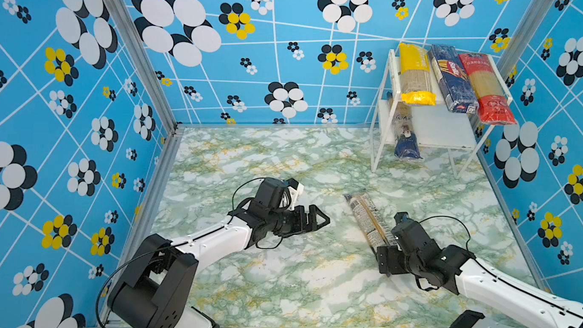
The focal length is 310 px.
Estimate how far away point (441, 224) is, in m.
0.96
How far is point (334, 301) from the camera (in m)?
0.83
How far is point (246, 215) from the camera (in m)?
0.67
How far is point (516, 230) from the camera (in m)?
1.00
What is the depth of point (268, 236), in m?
0.94
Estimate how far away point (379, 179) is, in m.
1.07
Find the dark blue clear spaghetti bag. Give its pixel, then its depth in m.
(407, 145), 0.900 m
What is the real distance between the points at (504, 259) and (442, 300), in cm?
23.6
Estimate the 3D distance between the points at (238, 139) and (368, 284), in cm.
67.9
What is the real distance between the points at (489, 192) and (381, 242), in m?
0.44
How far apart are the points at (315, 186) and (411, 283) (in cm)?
40.3
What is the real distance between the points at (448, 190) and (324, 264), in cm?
48.7
